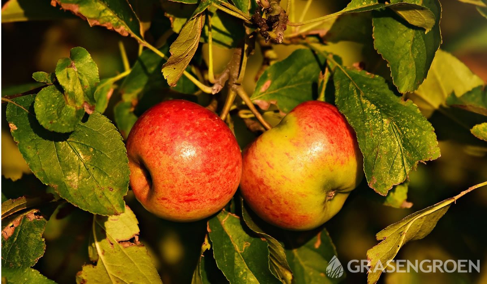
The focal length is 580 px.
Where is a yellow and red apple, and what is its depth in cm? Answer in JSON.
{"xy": [302, 168], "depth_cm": 32.7}
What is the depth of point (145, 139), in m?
0.325
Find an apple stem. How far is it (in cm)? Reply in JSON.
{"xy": [252, 107], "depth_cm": 35.5}
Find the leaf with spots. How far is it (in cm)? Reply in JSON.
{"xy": [384, 128], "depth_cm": 33.0}
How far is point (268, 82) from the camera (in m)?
0.381
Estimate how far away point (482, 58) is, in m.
0.413
